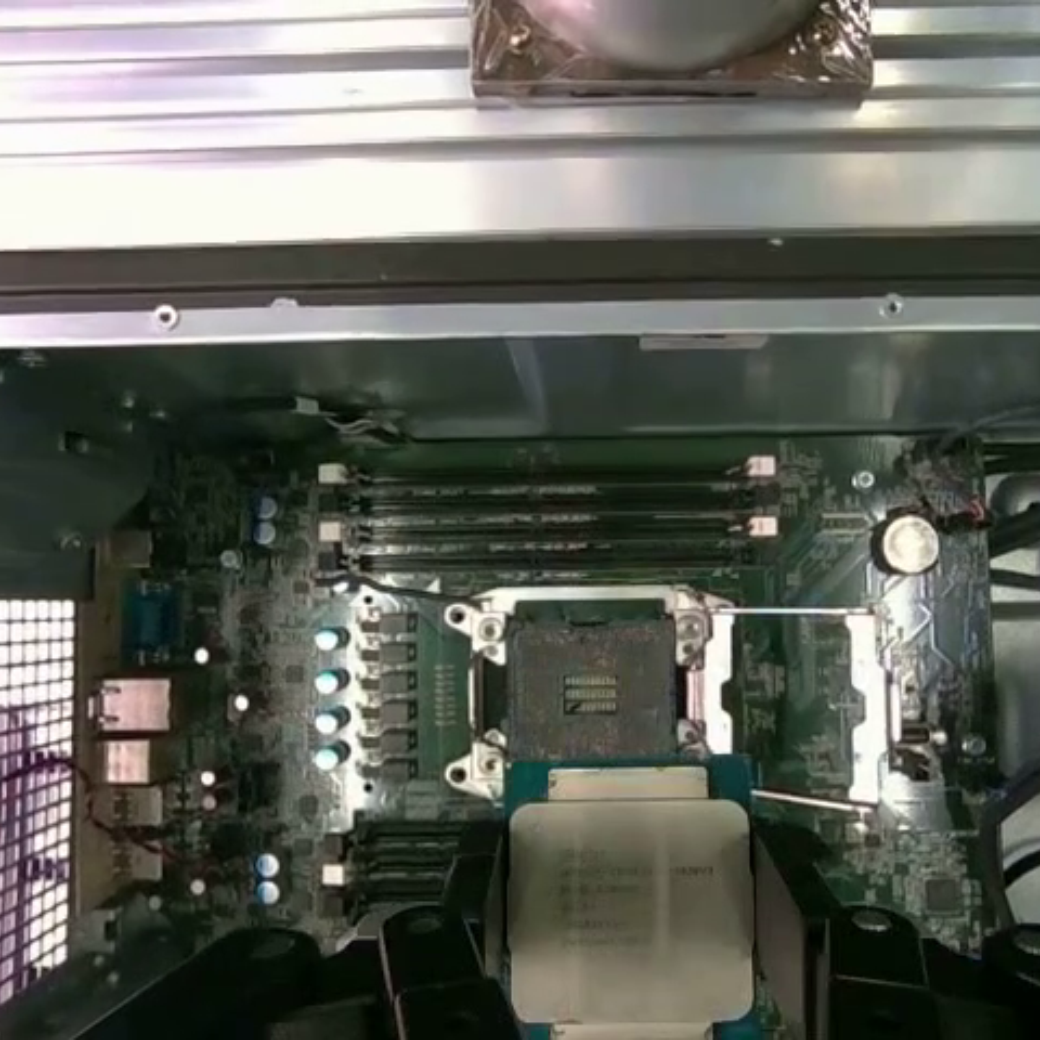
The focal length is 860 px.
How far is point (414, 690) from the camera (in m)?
0.304
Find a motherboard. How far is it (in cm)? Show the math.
Pixel: (349, 616)
Edges: (105, 694), (991, 694)
Size in pixels = 991 - 105 = 886 px
Actual size ~ 29.9 cm
Distance = focal length * actual size / size in pixels = 860 * 29.9 / 886 = 29.0 cm
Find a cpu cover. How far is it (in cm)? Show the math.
Pixel: (536, 48)
Edges: (473, 48), (869, 48)
Size in pixels = 869 - 473 = 396 px
Actual size ~ 15.5 cm
Distance = focal length * actual size / size in pixels = 860 * 15.5 / 396 = 33.7 cm
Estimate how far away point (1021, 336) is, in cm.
16.7
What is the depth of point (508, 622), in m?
0.303
